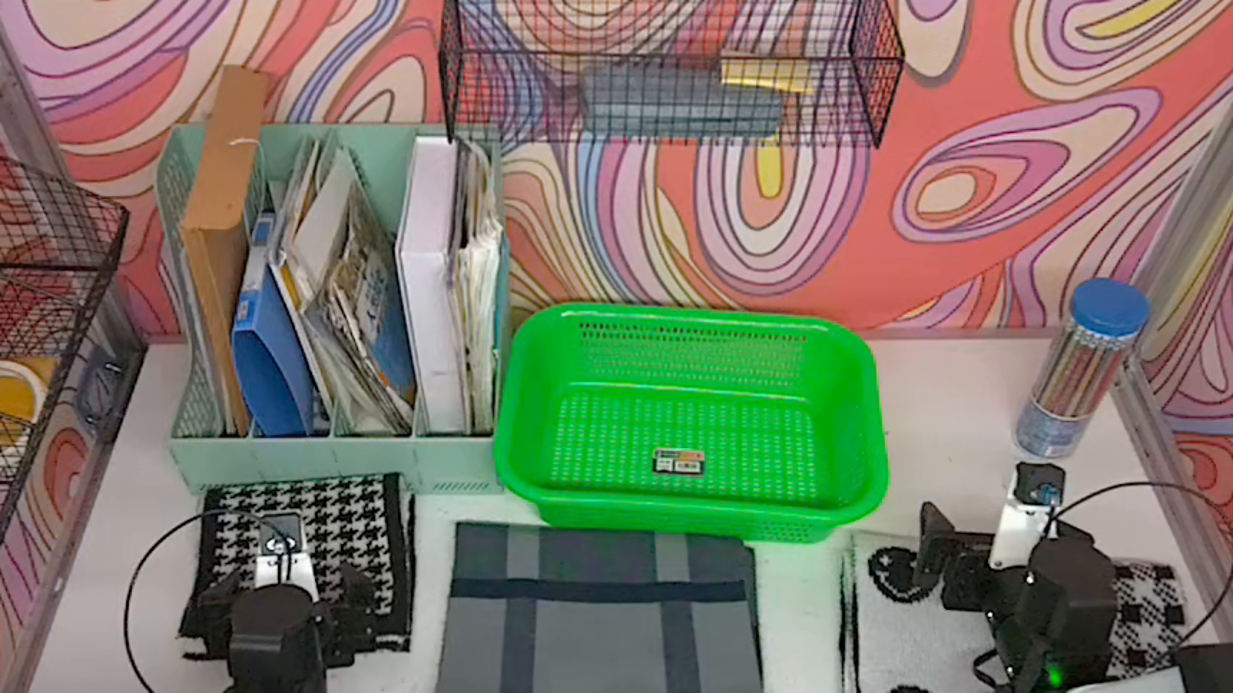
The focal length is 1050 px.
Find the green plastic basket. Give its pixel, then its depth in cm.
(630, 424), 114.3 cm
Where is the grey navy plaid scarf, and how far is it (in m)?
(582, 629), 0.966 m
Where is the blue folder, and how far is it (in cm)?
(274, 388), 98.4 cm
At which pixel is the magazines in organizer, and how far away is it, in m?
(344, 274), 0.982 m
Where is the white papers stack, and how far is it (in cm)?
(448, 231), 95.2 cm
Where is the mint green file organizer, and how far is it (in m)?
(334, 299), 0.954 m
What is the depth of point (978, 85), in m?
1.031
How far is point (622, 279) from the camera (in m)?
1.207
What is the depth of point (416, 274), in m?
0.945
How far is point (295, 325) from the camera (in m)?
0.996
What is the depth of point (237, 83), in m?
0.994
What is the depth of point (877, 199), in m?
1.133
